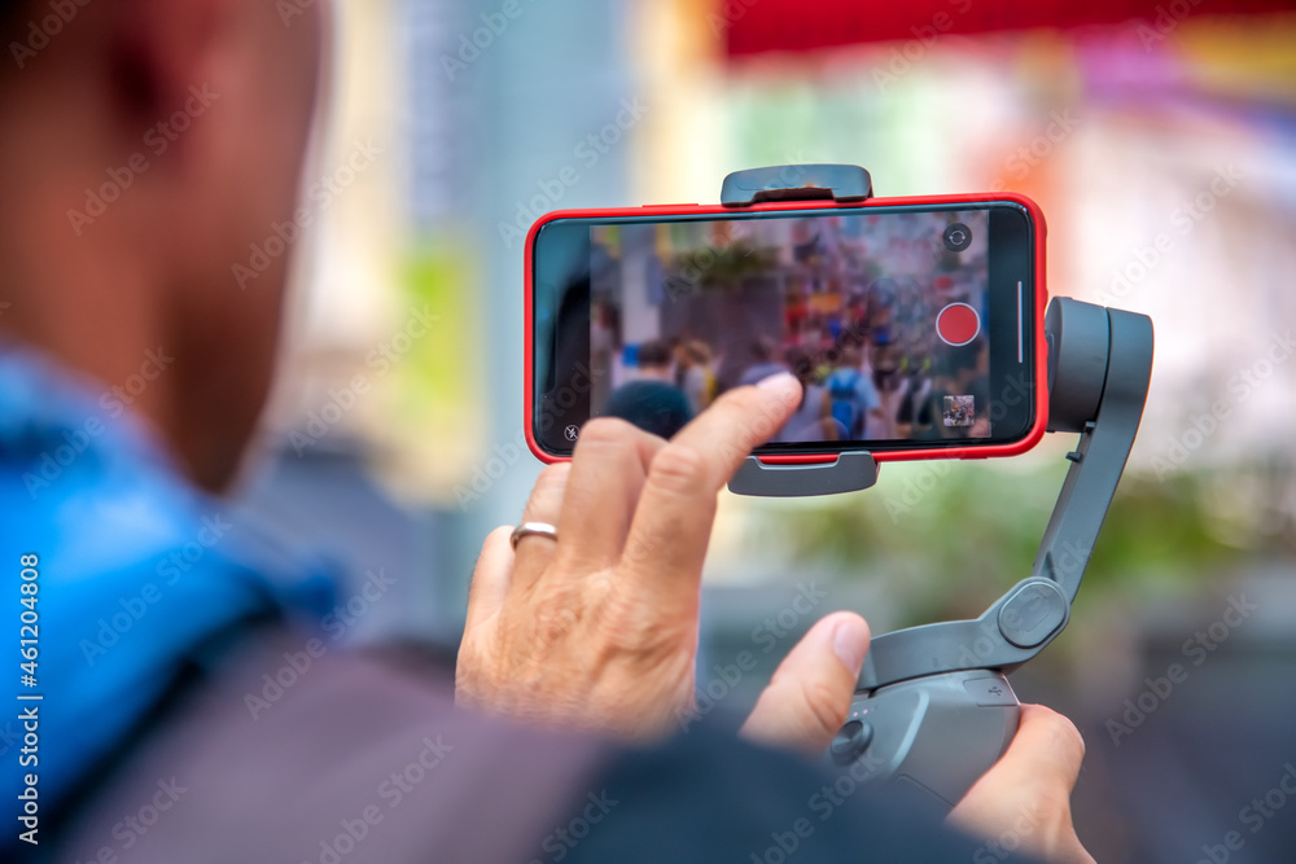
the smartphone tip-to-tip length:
15.4 cm
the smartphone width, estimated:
7.7 cm
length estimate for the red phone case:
15.2 cm
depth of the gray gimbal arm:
44.2 cm
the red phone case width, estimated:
7.7 cm
